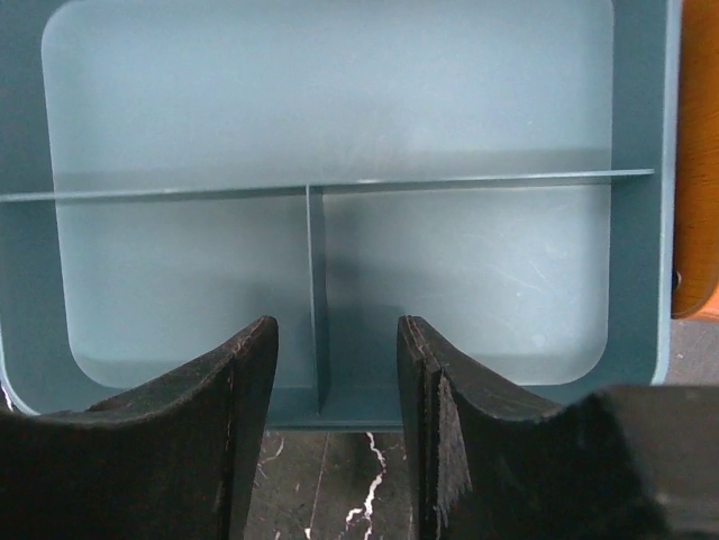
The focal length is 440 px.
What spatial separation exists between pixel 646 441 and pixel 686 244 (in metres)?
0.126

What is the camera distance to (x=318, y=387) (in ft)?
0.498

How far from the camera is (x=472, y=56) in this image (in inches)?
6.02

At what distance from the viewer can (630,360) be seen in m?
0.143

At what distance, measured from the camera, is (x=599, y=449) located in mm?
36

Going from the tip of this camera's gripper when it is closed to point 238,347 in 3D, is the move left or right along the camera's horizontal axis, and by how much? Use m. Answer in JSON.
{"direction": "left", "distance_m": 0.022}

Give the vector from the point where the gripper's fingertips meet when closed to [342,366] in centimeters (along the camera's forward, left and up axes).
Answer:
(1.8, -0.1, -1.8)

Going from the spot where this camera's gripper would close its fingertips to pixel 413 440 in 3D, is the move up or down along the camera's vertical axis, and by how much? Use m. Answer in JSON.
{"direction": "down", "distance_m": 0.025}

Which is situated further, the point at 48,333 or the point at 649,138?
the point at 48,333

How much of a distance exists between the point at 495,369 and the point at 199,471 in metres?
0.120

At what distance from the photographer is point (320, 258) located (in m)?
0.159

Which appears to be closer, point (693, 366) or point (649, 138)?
point (649, 138)

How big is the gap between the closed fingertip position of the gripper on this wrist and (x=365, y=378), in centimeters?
3.0

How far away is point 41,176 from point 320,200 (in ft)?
0.340

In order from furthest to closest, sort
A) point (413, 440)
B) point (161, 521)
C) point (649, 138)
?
point (649, 138) > point (413, 440) > point (161, 521)

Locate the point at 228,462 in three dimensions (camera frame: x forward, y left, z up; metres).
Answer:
(0.088, 0.027, -0.038)

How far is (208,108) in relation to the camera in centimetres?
16.1

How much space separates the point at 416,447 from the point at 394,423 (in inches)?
1.43

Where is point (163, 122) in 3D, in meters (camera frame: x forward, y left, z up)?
(0.162, 0.073, 0.056)

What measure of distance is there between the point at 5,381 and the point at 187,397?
0.113 metres

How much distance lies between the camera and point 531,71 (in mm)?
152

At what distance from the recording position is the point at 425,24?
0.153 metres

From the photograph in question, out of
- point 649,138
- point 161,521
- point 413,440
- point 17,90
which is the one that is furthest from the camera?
point 17,90

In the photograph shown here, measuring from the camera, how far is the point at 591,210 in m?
0.155

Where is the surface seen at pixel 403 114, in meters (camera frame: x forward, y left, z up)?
(0.156, -0.015, 0.057)
